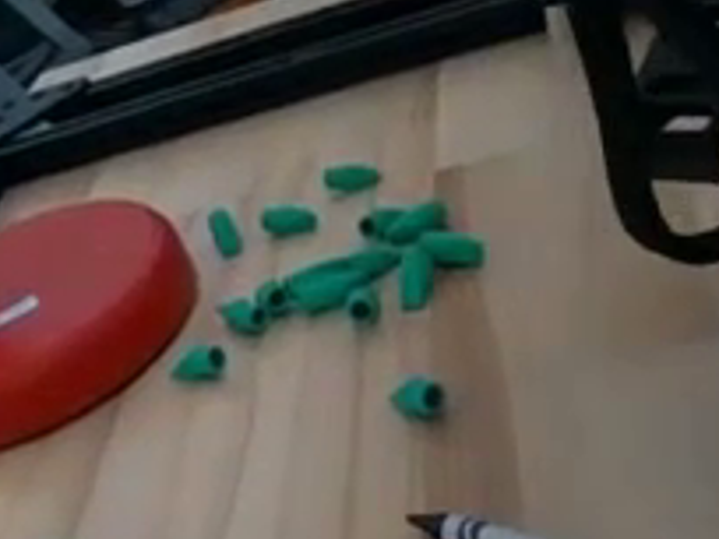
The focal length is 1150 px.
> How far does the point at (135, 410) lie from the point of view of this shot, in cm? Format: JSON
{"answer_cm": 40.9}
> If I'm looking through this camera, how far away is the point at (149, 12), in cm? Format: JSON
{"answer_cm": 240.3}
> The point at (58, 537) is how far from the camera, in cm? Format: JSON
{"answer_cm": 36.1}
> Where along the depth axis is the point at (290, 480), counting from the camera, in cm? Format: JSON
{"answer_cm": 34.8}
